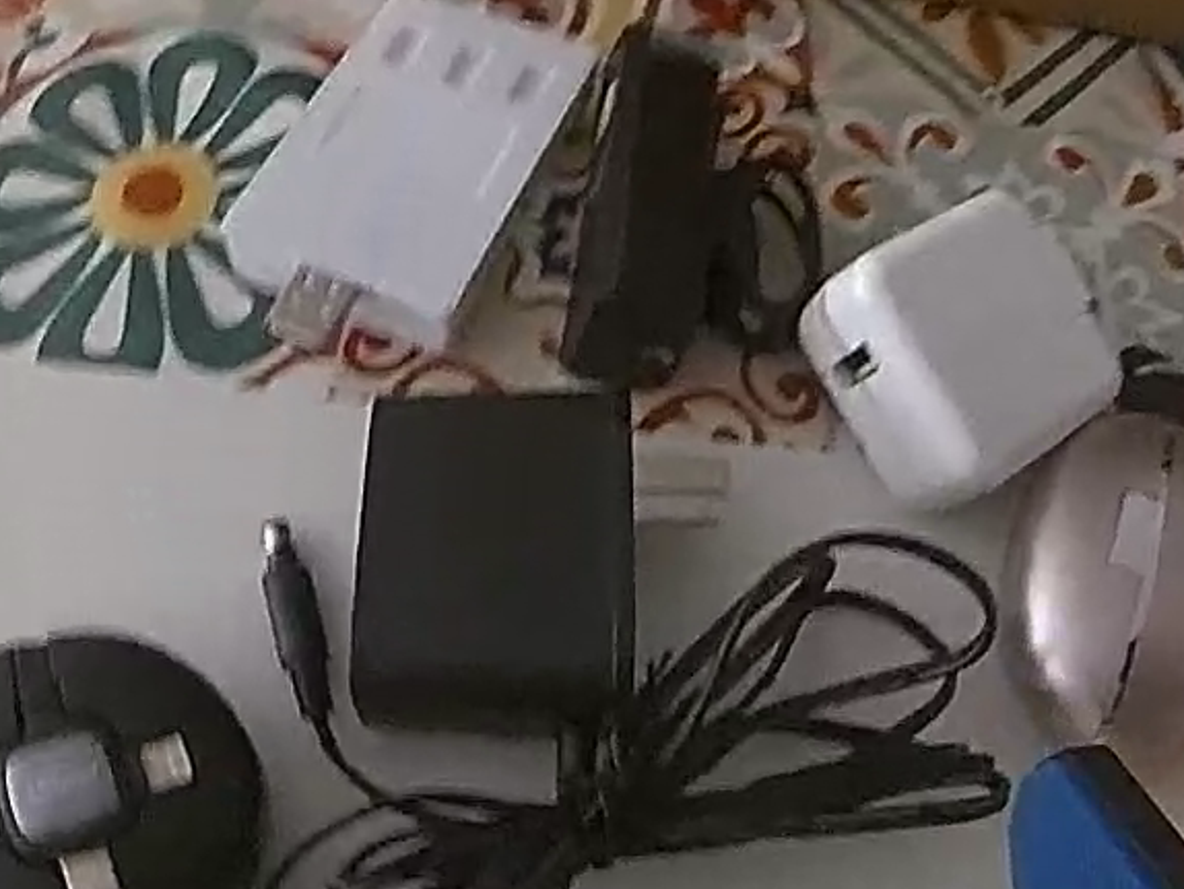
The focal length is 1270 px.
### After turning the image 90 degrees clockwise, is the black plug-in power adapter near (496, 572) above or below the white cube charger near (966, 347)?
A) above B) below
A

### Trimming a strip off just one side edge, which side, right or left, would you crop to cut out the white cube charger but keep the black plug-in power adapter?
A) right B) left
A

